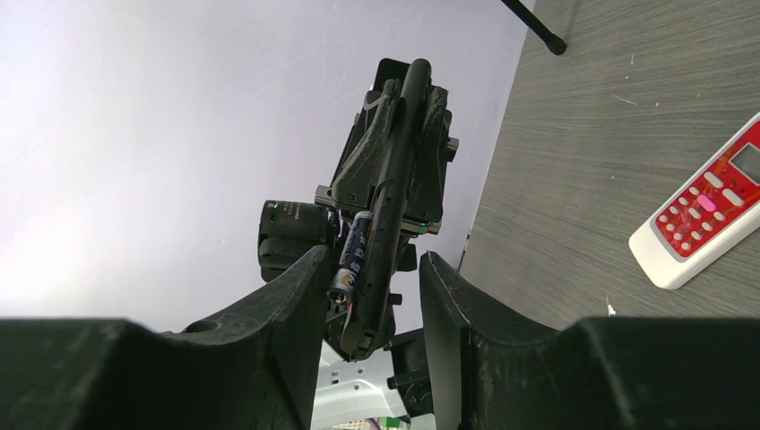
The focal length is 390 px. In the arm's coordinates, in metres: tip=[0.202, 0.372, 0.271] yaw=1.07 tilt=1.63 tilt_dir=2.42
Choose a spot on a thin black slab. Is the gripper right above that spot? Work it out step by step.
Thin black slab: pixel (395, 179)
Where the gripper would land: (374, 260)
Error right in the picture ≈ 0.022 m
Error up in the picture ≈ 0.026 m
Picture right, in the arm's axes = (cos(yaw), sin(yaw)) = (cos(1.07), sin(1.07)) = (0.480, 0.877)
Picture up, in the arm's axes = (-sin(yaw), cos(yaw)) = (-0.877, 0.480)
Move = error right × picture right + error up × picture up = 0.022 × (0.480, 0.877) + 0.026 × (-0.877, 0.480) = (-0.012, 0.032) m
Target = tip + move = (0.202, 0.372) + (-0.012, 0.032) = (0.190, 0.404) m
Length of the move = √((-0.012)² + 0.032²) = 0.034 m
Lined up (within 0.02 m)? 0.034 ≥ 0.02, so no
